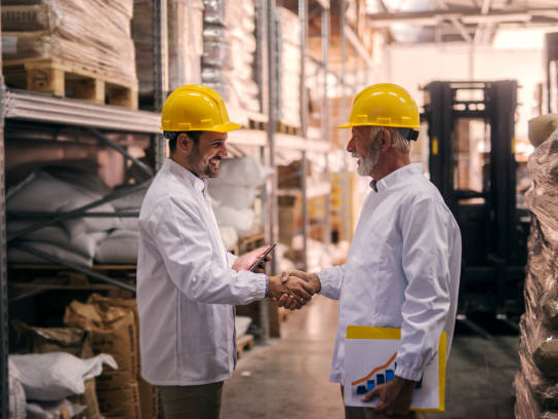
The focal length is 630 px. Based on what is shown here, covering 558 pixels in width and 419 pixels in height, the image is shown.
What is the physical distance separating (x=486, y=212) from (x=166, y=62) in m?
4.19

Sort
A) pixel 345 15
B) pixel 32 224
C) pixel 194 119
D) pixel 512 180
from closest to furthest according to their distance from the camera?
pixel 194 119, pixel 32 224, pixel 512 180, pixel 345 15

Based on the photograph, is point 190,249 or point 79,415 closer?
point 190,249

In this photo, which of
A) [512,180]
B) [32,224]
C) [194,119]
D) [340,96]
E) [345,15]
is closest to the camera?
[194,119]

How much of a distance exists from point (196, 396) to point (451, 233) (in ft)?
4.18

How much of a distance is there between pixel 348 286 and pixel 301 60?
658cm

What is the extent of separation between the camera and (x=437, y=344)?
7.32ft

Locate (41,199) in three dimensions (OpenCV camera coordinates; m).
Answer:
(-1.71, -0.07, 4.58)

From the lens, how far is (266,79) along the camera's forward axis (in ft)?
23.3

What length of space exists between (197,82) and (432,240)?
3.64 meters

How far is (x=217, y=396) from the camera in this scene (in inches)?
111

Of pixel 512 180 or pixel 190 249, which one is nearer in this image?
pixel 190 249

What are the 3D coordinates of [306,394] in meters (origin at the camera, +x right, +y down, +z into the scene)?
(0.23, 1.53, 5.24)

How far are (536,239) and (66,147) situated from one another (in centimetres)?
418

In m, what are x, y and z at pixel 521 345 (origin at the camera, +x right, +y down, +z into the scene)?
(1.52, 0.85, 3.96)

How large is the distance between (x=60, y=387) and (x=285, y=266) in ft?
16.2

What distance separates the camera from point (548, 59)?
25.1ft

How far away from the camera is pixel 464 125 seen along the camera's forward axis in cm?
1249

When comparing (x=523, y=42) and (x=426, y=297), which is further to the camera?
(x=523, y=42)

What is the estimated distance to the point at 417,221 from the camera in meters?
2.26

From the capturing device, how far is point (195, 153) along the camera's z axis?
2889 mm

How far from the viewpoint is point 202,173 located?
2892 millimetres

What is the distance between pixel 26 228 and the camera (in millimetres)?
4172
